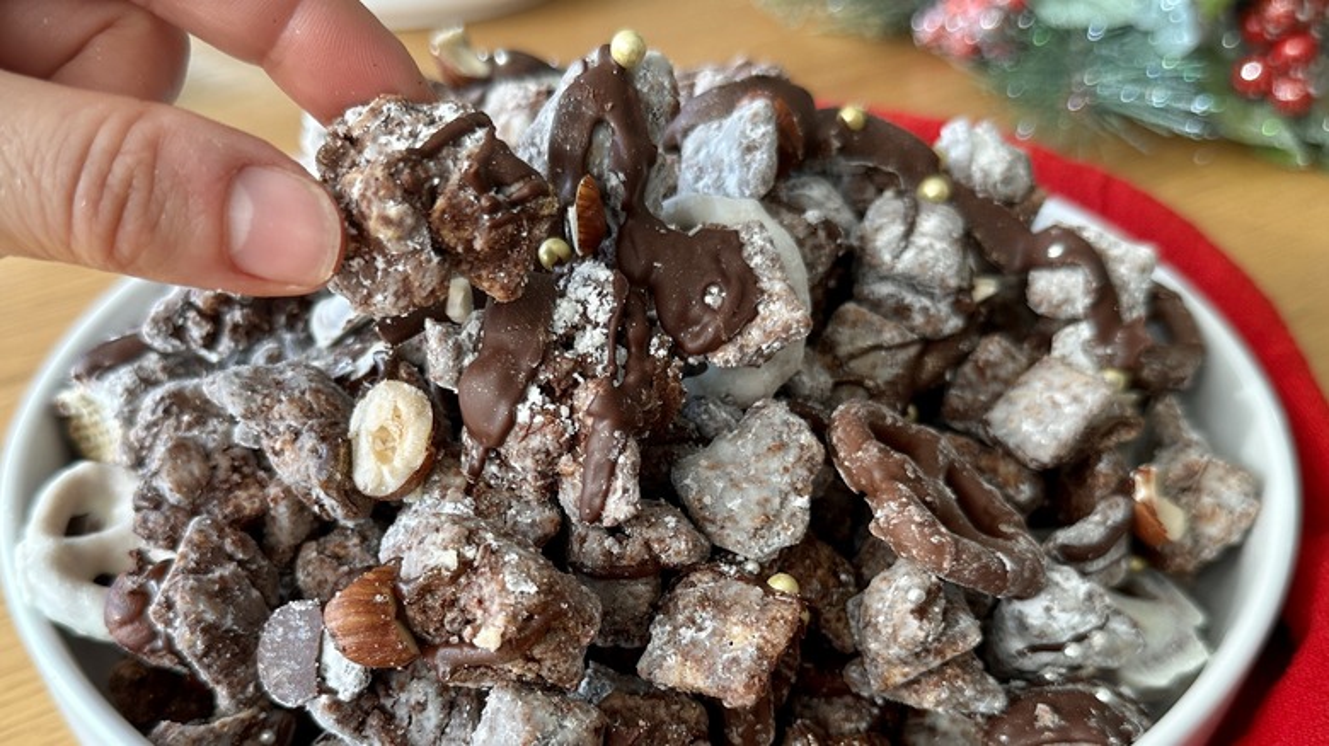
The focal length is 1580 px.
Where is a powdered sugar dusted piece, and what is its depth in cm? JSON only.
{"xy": [430, 205], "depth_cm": 21.0}
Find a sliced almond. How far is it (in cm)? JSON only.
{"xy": [391, 440], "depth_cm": 23.3}
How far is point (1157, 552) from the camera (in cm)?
26.1
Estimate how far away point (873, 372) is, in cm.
26.0
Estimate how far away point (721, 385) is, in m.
0.242
